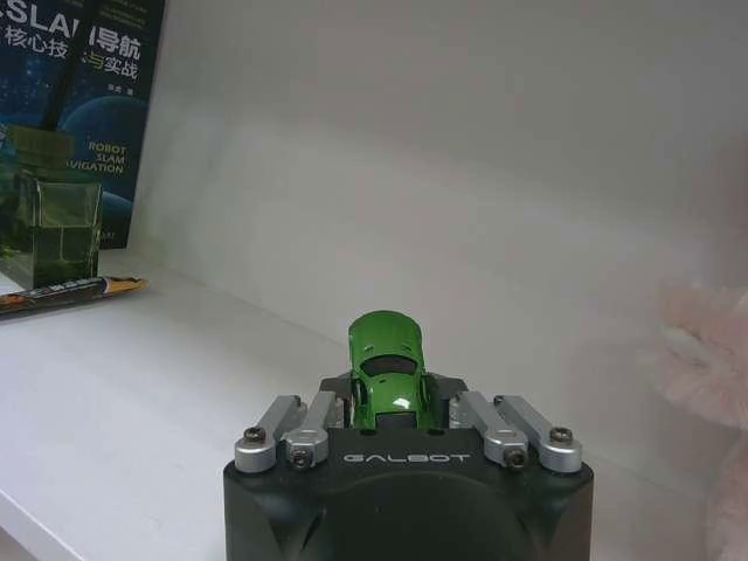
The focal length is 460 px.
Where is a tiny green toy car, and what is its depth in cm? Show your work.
Position in the image: (388, 374)
Endpoints: (351, 372), (424, 368)
Apparent size = √((424 − 351)² + (372 − 368)²) = 73 px
Real size ≈ 3.4 cm
Depth = focal length × real size ÷ apparent size = 460 × 3.4 ÷ 73 = 21.4 cm
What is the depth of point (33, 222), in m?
0.360
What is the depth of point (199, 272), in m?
0.505
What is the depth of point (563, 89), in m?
0.322
